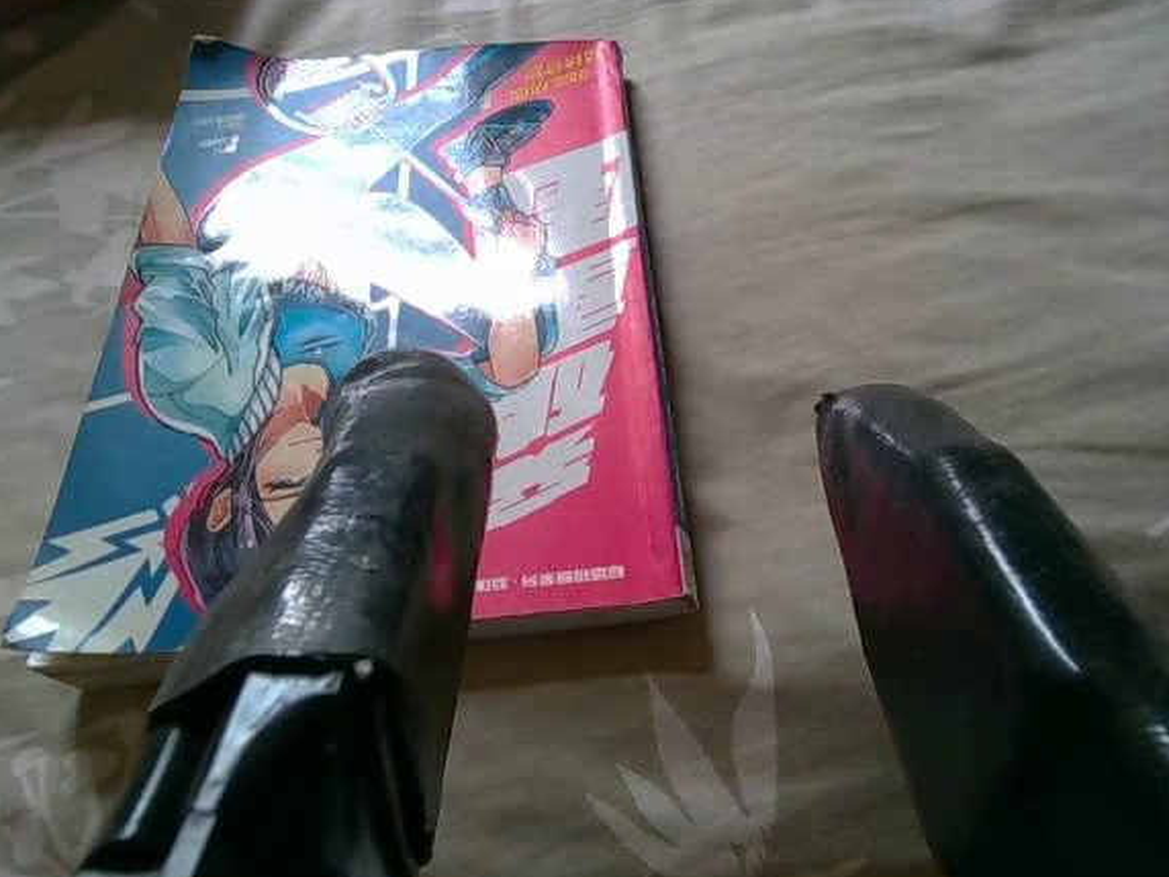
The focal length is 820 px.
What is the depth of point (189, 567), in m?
0.193
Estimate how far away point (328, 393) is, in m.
0.220
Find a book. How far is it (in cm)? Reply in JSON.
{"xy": [350, 207], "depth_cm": 25.6}
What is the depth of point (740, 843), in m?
0.175
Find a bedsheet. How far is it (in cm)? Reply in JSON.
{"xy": [967, 156], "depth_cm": 26.2}
